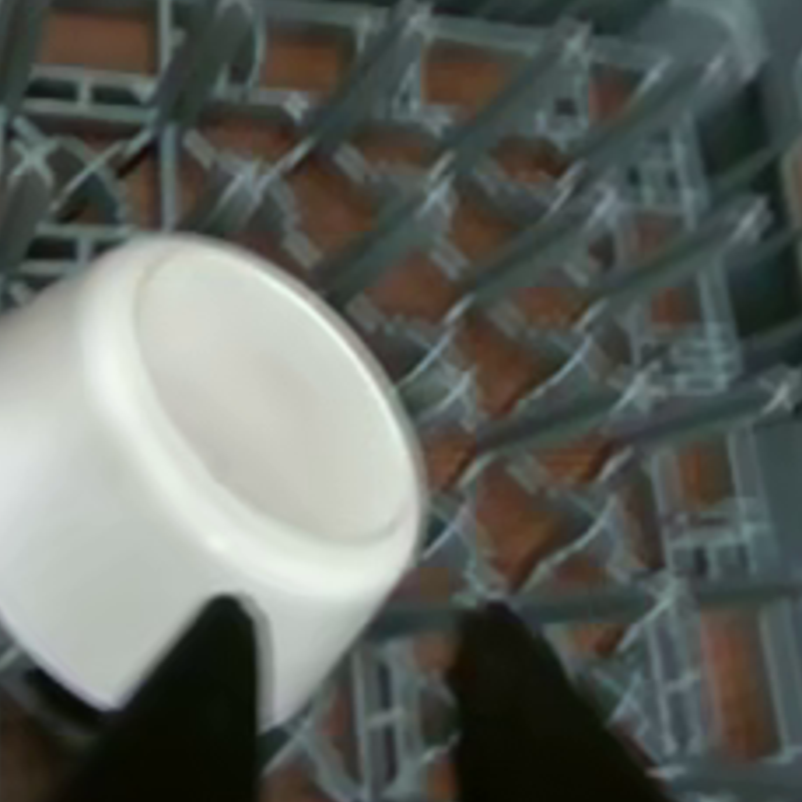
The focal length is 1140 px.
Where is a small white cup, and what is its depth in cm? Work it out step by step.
Location: (173, 443)
Opposite edges: (12, 313), (344, 645)
Size in pixels = sqrt((344 - 12)**2 + (645 - 313)**2) = 470 px
Actual size ~ 10.0 cm
Distance = focal length * actual size / size in pixels = 1140 * 10.0 / 470 = 24.3 cm
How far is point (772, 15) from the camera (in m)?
0.416
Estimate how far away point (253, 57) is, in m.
0.367
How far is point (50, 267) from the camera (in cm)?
33.0
